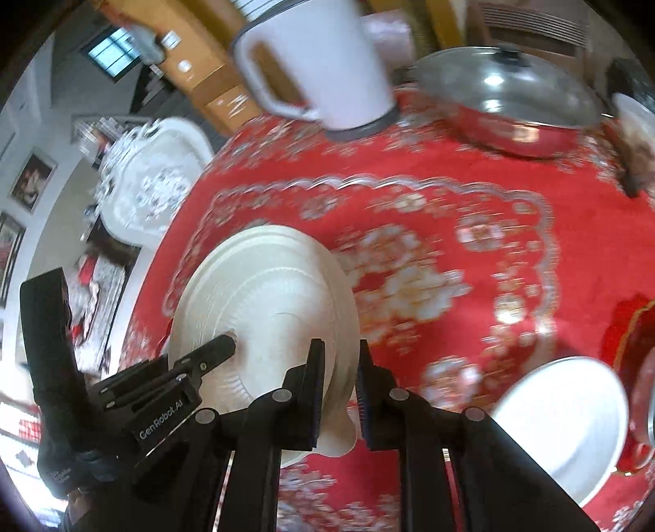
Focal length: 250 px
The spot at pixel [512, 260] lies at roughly 19 cm from the camera.
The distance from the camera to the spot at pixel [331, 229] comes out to 29 cm.
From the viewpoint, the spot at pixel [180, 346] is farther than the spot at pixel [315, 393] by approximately 7 cm.
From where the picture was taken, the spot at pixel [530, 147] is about 19 cm away.
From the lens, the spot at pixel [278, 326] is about 16 cm away.
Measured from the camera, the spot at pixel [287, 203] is 35 cm away.
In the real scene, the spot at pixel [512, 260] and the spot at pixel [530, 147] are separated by 14 cm, point to point.
